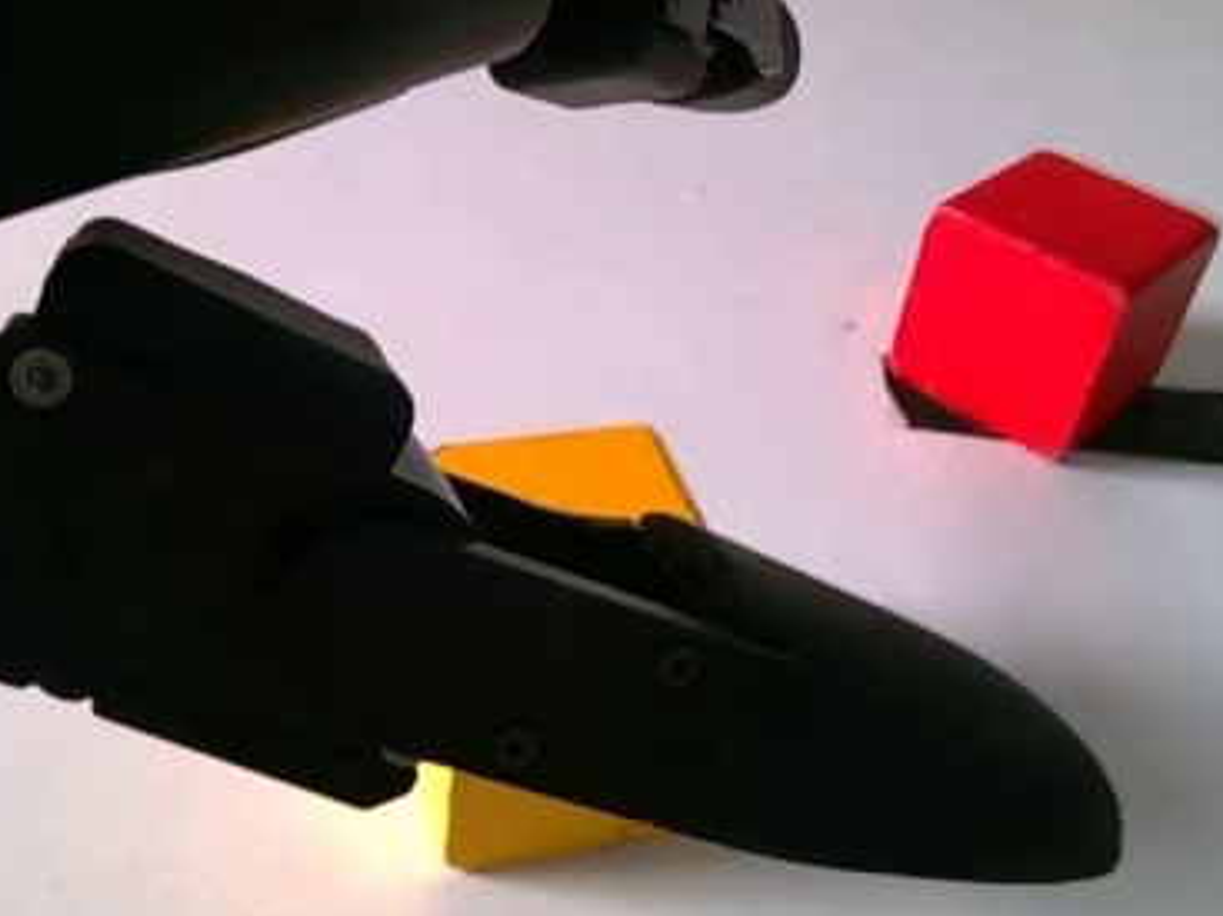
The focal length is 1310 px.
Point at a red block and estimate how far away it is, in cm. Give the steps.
Location: (1058, 274)
Endpoints: (987, 428), (1099, 176)
Size in the image = √((1099 - 987)² + (428 - 176)²) = 276 px
Real size ≈ 6.2 cm
Depth = focal length · real size / size in the image = 1310 · 6.2 / 276 = 29.4 cm
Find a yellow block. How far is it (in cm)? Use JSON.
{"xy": [524, 837], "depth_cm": 20.5}
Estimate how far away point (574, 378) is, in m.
0.31
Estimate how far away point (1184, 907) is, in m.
0.21
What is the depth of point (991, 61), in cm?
45.2
